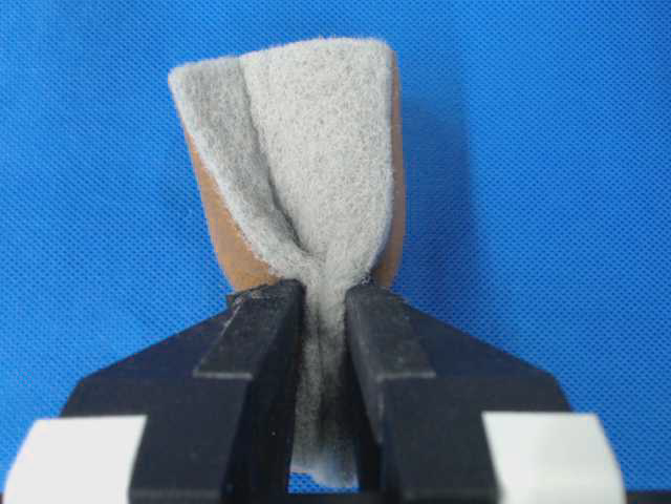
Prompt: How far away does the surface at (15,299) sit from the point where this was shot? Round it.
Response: roughly 0.18m

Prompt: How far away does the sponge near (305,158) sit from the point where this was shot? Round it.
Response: roughly 0.16m

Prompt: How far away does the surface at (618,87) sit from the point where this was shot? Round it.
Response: roughly 0.19m

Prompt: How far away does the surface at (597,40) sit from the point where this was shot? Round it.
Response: roughly 0.20m

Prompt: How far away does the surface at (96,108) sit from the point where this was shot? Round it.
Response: roughly 0.18m

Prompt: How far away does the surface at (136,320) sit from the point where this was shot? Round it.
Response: roughly 0.18m

